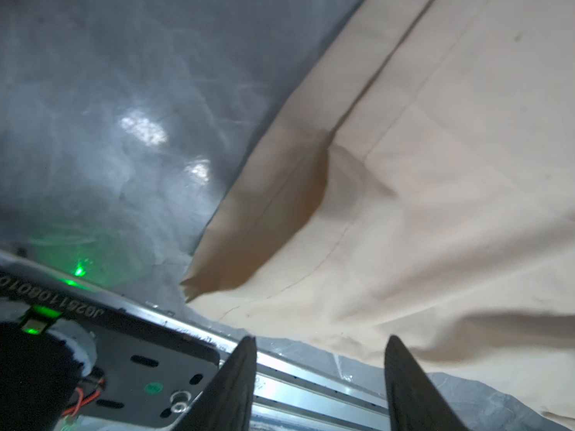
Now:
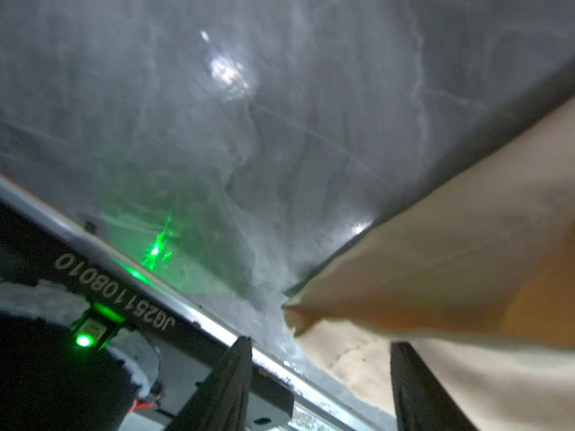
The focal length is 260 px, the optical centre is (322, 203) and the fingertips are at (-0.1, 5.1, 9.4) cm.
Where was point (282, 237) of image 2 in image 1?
[167, 222]
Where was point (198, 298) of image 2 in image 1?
[119, 288]
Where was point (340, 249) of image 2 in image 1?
[208, 221]
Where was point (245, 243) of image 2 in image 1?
[143, 233]
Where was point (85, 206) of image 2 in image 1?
[15, 236]
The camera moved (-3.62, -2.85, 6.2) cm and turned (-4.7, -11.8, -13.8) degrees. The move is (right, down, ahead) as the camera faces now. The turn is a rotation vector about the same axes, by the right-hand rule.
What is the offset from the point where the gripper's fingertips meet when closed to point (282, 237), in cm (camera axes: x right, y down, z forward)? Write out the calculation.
Match in image 1: (167, 222)
Lens distortion: small
Corrected for the turn = (167, 222) rotated by (4.7, 11.8, 13.8) degrees = (234, 172)
Shift in y = 172 - 237 = -65 px
Pixels from centre = 172 - 203 = -31 px
Depth = (focal length × move down - pixels from centre × move ahead) / shift = (260 × (-2.85) - (-31) × 6.2) / (-65) = (-741 - (-192.2)) / (-65) = -548.8 / (-65) = 8.4 cm
Right of the camera = (x - centre x) × depth / focal length = (282 - 322) × 8.4 / 260 = -1.3 cm
Down from the camera = (y - centre y) × depth / focal length = (237 - 203) × 8.4 / 260 = 1.1 cm
Offset = (right, down, depth) - fingertips = (-1.3, 1.1, 8.4) - (-0.1, 5.1, 9.4) = (-1.2, -4.0, -1.0) cm
Between the fingers? no
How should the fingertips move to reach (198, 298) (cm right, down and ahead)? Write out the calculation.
Match in image 1: (119, 288)
Lens distortion: small
Corrected for the turn = (119, 288) rotated by (4.7, 11.8, 13.8) degrees = (187, 219)
Shift in y = 219 - 298 = -79 px
Pixels from centre = 219 - 203 = 16 px
Depth = (focal length × move down - pixels from centre × move ahead) / shift = (260 × (-2.85) - 16 × 6.2) / (-79) = (-741 - 99.2) / (-79) = -840.2 / (-79) = 10.6 cm
Right of the camera ≈ -5.0 cm
Down from the camera ≈ 3.6 cm
Offset = (right, down, depth) - fingertips = (-5.0, 3.6, 10.6) - (-0.1, 5.1, 9.4) = (-4.9, -1.5, 1.2) cm
Between the fingers? no
